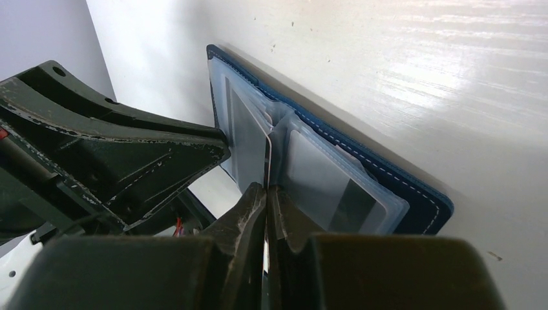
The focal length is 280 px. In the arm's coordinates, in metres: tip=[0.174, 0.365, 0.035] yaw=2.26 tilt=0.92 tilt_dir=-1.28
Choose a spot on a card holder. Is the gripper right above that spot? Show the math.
Card holder: pixel (293, 154)
Spot straight below the gripper: (267, 187)
Offset right in the picture ≈ 0.009 m
Offset up in the picture ≈ 0.021 m
Picture right, in the arm's axes = (cos(yaw), sin(yaw)) = (cos(2.26), sin(2.26)) = (-0.636, 0.772)
Picture up, in the arm's axes = (-sin(yaw), cos(yaw)) = (-0.772, -0.636)
Move = offset right × picture right + offset up × picture up = 0.009 × (-0.636, 0.772) + 0.021 × (-0.772, -0.636) = (-0.022, -0.006) m
Goal = tip + move = (0.174, 0.365) + (-0.022, -0.006) = (0.152, 0.359) m
Distance to move = √((-0.022)² + (-0.006)²) = 0.023 m
Lined up (within 0.02 m)? 0.023 ≥ 0.02, so no
